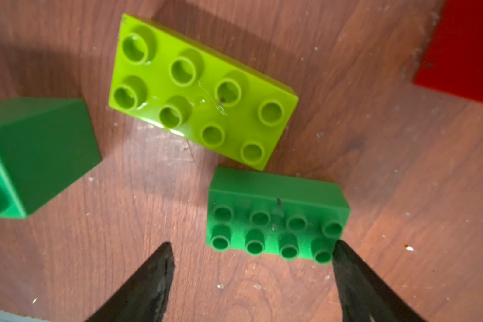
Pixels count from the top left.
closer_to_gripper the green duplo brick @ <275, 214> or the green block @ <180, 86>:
The green duplo brick.
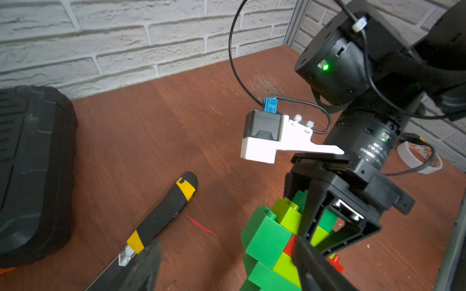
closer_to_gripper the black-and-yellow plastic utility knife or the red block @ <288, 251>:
The red block.
